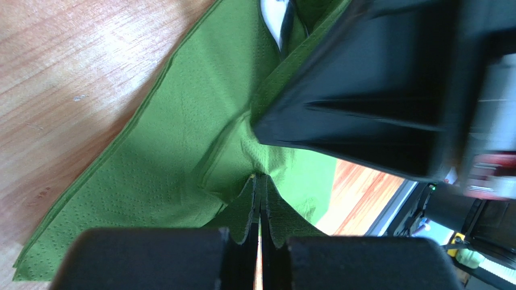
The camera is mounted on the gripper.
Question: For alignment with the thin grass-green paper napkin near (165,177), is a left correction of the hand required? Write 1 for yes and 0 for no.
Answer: 1

